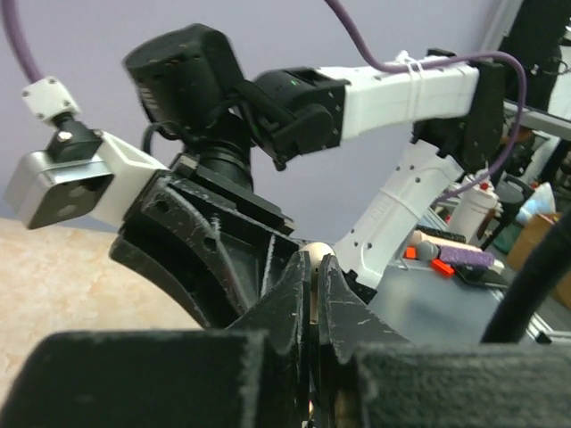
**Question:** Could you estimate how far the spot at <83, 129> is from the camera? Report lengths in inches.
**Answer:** 8.4

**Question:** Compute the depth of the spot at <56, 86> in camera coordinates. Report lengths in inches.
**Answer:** 8.1

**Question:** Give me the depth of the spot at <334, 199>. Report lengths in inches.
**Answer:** 32.4

